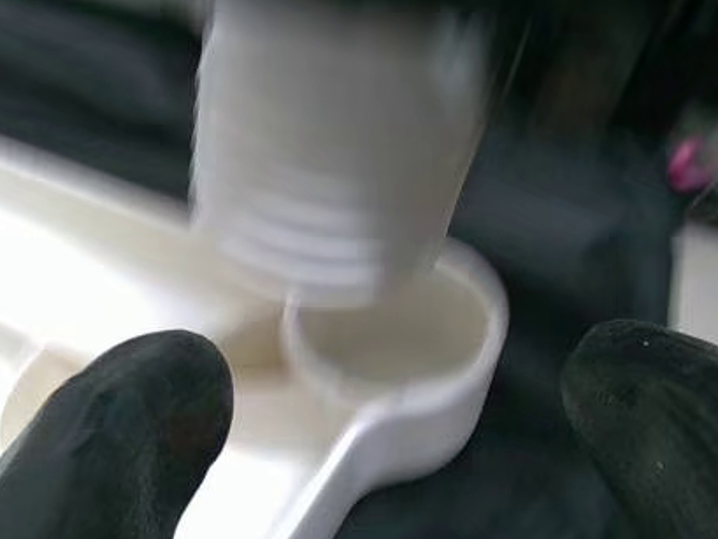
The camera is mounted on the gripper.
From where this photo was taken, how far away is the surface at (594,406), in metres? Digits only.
0.093
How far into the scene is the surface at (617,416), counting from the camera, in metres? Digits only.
0.085
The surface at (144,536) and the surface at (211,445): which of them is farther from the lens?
surface at (211,445)
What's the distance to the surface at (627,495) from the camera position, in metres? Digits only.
0.084
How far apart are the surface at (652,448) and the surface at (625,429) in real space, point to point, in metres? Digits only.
0.007
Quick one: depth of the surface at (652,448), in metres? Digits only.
0.076
